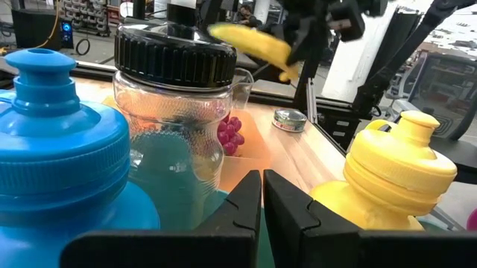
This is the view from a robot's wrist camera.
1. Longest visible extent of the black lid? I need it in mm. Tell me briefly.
Roughly 63 mm at its longest.
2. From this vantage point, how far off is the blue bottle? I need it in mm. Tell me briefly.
Looks like 77 mm.
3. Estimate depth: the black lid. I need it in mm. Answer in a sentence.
The depth is 113 mm.
